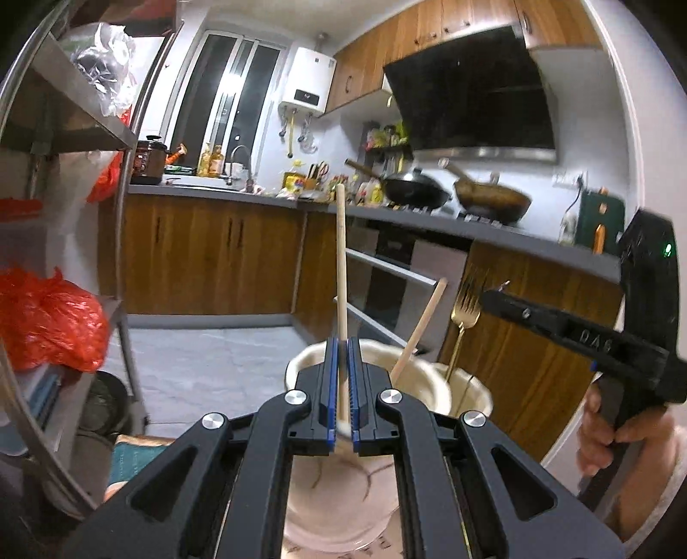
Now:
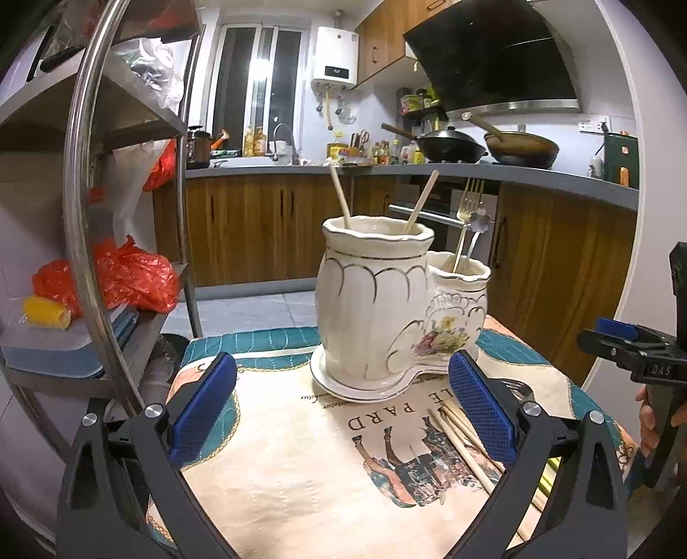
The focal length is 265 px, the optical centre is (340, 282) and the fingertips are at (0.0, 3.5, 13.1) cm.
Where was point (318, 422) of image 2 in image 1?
out of view
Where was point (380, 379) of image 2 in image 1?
[348, 528]
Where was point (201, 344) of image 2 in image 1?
[129, 454]
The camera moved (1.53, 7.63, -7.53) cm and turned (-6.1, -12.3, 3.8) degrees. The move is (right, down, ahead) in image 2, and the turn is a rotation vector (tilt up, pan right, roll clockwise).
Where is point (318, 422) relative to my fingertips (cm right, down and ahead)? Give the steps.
In image 1: out of view, so can't triangulate
Depth ≈ 19.9 cm
Right of the camera ≈ -1.8 cm
Down from the camera ≈ 11.7 cm
From the fingertips = (right, down, depth) - fingertips = (-1.8, 11.7, 19.9) - (0.0, 3.5, 13.1) = (-1.8, 8.2, 6.8) cm
Would closing now pinch that exact spot? no
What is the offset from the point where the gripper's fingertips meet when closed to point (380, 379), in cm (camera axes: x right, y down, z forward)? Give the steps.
In image 1: (348, 528)
Lens distortion: too large to triangulate
Depth ≈ 21.0 cm
Right of the camera ≈ 3.4 cm
Down from the camera ≈ 8.2 cm
From the fingertips = (right, down, depth) - fingertips = (3.4, 8.2, 21.0) - (0.0, 3.5, 13.1) = (3.4, 4.7, 7.9) cm
Would closing now pinch that exact spot? no
